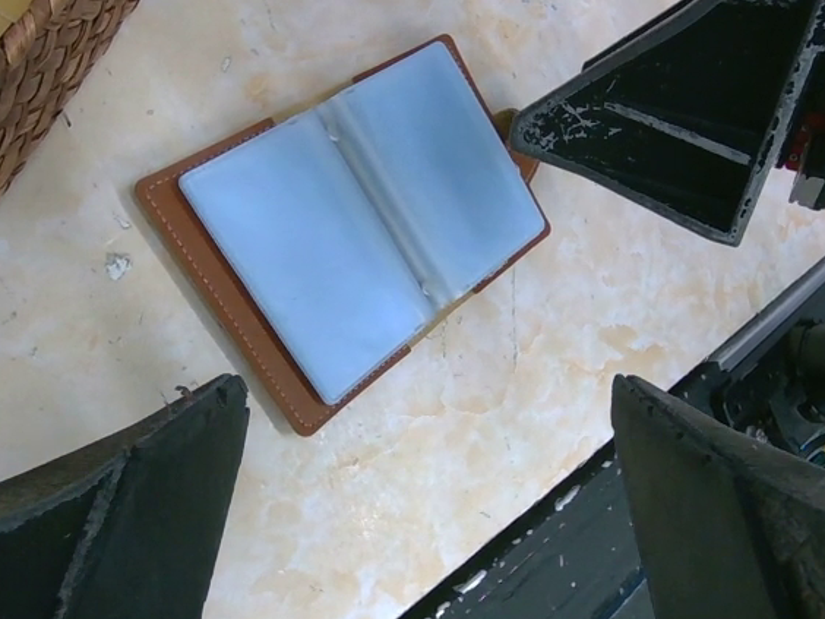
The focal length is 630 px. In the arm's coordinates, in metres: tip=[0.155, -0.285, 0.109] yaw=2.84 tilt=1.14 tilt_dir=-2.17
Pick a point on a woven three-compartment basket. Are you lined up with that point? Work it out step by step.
Woven three-compartment basket: pixel (5, 91)
Going straight down, the gripper lands at: (293, 403)
Gap right in the picture ≈ -0.091 m
Gap up in the picture ≈ 0.065 m
Picture right, in the arm's axes = (cos(yaw), sin(yaw)) = (cos(2.84), sin(2.84)) = (-0.955, 0.297)
Picture up, in the arm's axes = (-sin(yaw), cos(yaw)) = (-0.297, -0.955)
Move = gap right * picture right + gap up * picture up = -0.091 * (-0.955, 0.297) + 0.065 * (-0.297, -0.955) = (0.068, -0.089) m
Target = tip + move = (0.155, -0.285) + (0.068, -0.089) = (0.223, -0.374) m
Distance to move = sqrt(0.068^2 + (-0.089)^2) = 0.112 m
Lined up (within 0.02 m)? 0.112 >= 0.02, so no
